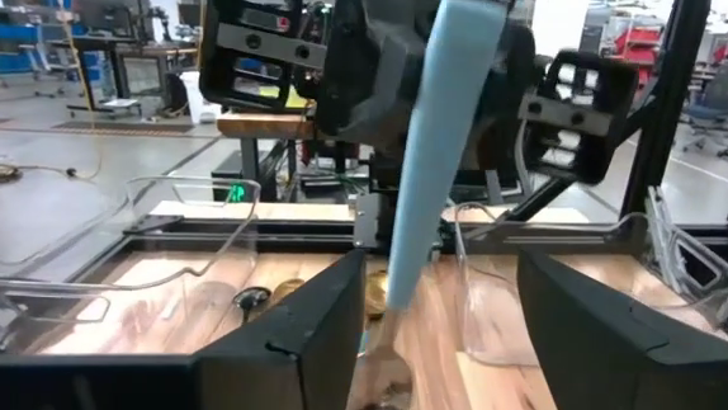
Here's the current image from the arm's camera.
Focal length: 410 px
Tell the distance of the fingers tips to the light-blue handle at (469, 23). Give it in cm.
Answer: 6.1 centimeters, roughly.
